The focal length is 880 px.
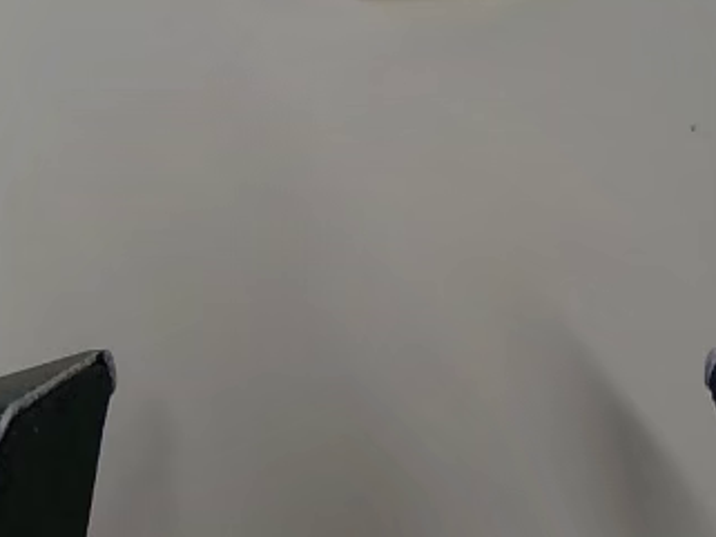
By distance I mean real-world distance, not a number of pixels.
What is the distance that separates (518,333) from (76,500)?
3.02 inches

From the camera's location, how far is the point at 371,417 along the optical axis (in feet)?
0.431

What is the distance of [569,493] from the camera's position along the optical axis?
12.3 cm

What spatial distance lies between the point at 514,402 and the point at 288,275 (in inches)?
1.68

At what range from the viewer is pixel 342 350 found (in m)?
0.138

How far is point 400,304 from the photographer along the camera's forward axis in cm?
14.3

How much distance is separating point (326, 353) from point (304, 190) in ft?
0.111

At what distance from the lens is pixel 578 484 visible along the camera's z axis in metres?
0.124

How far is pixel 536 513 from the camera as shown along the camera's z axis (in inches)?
4.80

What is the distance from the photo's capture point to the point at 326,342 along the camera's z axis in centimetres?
13.9

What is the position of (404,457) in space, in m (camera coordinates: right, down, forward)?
(0.007, 0.028, 0.128)

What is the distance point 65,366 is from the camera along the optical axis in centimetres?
9.0

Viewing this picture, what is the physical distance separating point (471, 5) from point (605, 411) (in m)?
0.089

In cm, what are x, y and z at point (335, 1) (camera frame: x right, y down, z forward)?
(-0.5, -5.4, 18.2)

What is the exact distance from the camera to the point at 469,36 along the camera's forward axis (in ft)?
0.572

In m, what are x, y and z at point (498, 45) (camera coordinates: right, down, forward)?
(0.027, -0.043, 0.173)
